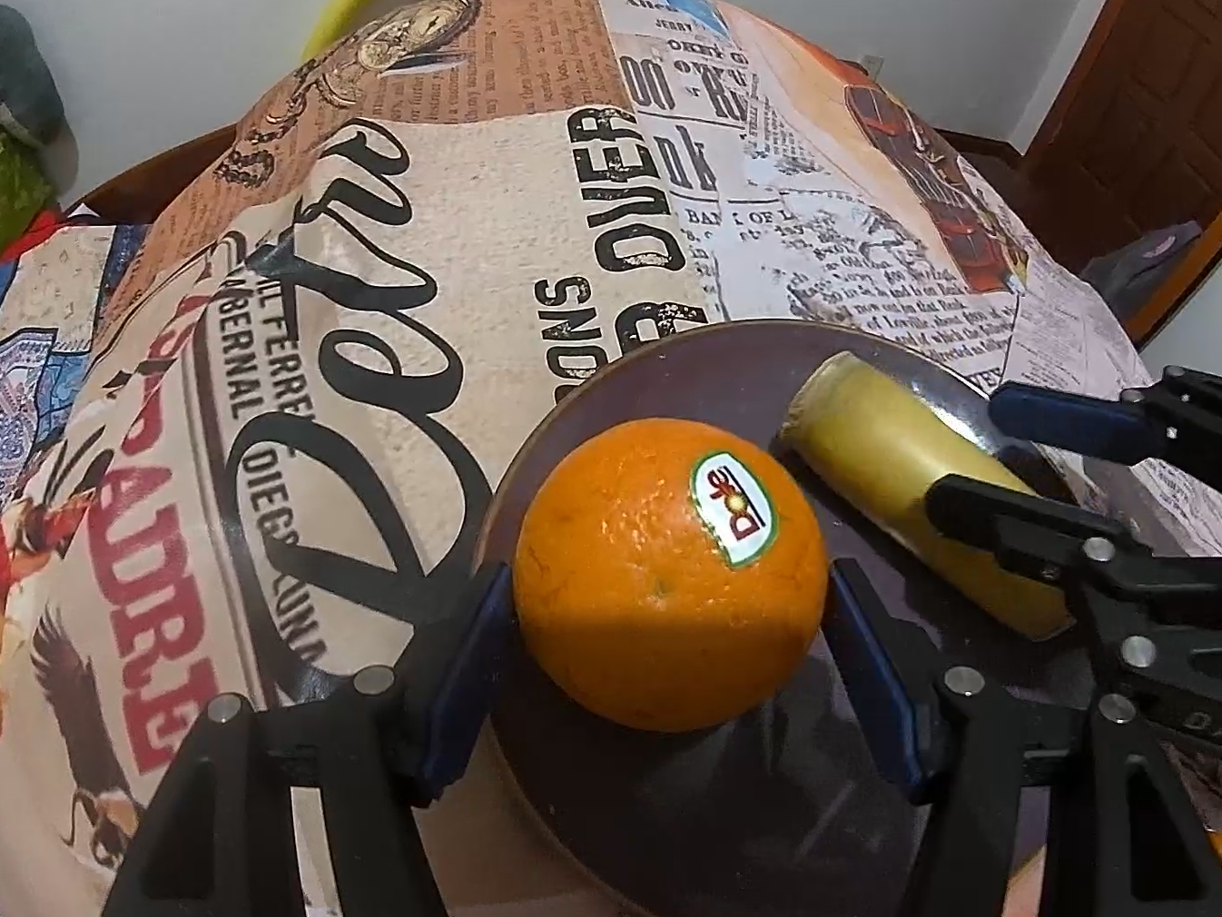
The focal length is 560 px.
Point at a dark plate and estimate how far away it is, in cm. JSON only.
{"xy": [761, 831], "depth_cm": 10.7}
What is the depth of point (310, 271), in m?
0.18
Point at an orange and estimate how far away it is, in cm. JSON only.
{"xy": [670, 576], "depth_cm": 8.9}
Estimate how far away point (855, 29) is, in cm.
119.8
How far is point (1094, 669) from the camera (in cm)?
7.7
